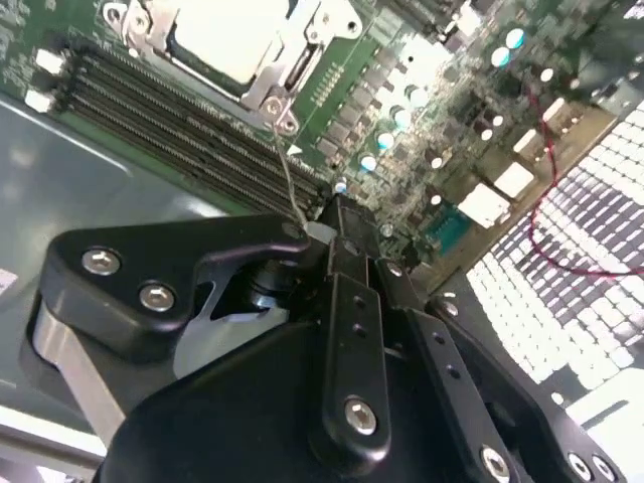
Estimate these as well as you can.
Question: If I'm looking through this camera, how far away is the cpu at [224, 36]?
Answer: 18 centimeters

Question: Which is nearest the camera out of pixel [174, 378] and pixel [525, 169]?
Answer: pixel [174, 378]

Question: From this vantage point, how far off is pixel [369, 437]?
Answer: 6 centimeters

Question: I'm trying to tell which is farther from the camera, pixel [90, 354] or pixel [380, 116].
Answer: pixel [380, 116]

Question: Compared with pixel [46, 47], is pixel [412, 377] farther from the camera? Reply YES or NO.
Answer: NO

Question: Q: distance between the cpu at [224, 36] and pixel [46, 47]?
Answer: 8 centimeters

